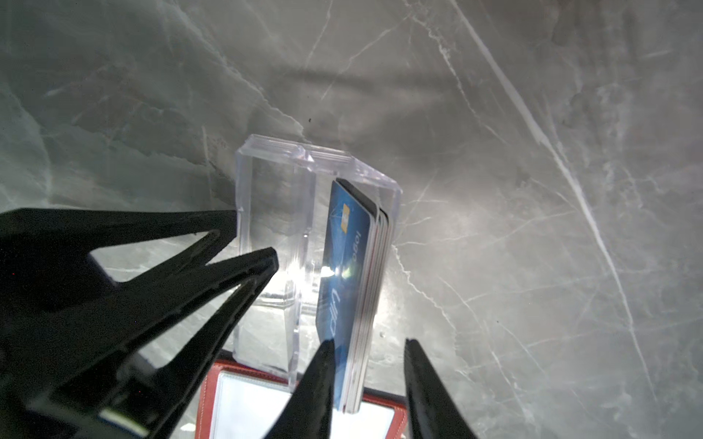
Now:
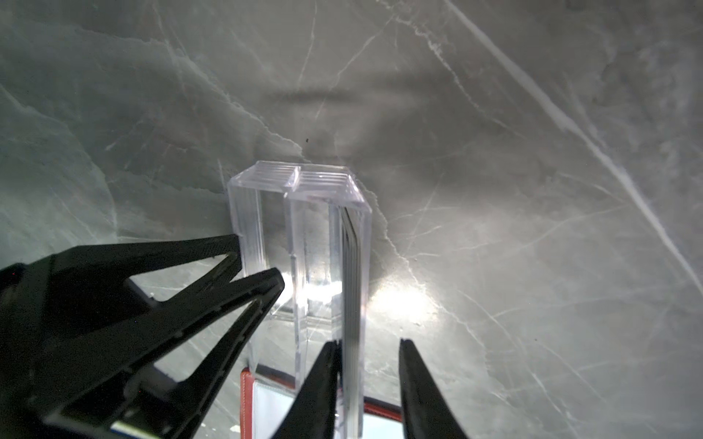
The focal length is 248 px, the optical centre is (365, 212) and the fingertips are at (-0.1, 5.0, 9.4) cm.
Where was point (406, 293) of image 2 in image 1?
[392, 279]
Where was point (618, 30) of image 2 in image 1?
[585, 68]
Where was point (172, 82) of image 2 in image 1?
[154, 30]
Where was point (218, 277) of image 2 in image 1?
[197, 257]
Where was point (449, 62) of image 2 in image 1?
[454, 68]
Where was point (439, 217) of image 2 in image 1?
[430, 209]
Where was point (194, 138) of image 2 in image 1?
[175, 99]
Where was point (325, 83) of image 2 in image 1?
[336, 66]
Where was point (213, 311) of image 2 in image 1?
[211, 289]
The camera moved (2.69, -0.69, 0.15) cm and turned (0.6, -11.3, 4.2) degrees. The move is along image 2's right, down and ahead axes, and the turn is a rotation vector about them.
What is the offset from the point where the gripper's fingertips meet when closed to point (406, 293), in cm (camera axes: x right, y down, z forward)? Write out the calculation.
In image 1: (392, 279)
Lens distortion: small
With the camera's turn undone = (392, 279) rotated by (-0.6, 11.3, -4.2) degrees = (449, 281)
Parallax in x = 449 - 406 = 43 px
Pixels from centre = 449 - 365 = 84 px
Depth = (focal length * move right - pixels from centre * move ahead) / parallax = (248 * 2.69 - 84 * 0.15) / 43 = (667.12 - 12.6) / 43 = 654.52 / 43 = 15.2 cm
Right of the camera ≈ 2.5 cm
Down from the camera ≈ 4.7 cm
Offset = (right, down, depth) - fingertips = (2.5, 4.7, 15.2) - (-0.1, 5.0, 9.4) = (2.6, -0.3, 5.8) cm
Between the fingers? no
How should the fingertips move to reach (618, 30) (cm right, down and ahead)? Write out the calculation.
In image 1: (585, 68)
Lens distortion: small
With the camera's turn undone = (585, 68) rotated by (-0.6, 11.3, -4.2) degrees = (675, 17)
Parallax in x = 675 - 618 = 57 px
Pixels from centre = 675 - 365 = 310 px
Depth = (focal length * move right - pixels from centre * move ahead) / parallax = (248 * 2.69 - 310 * 0.15) / 57 = (667.12 - 46.5) / 57 = 620.62 / 57 = 10.9 cm
Right of the camera ≈ 11.1 cm
Down from the camera ≈ -7.6 cm
Offset = (right, down, depth) - fingertips = (11.1, -7.6, 10.9) - (-0.1, 5.0, 9.4) = (11.2, -12.6, 1.5) cm
Between the fingers? no
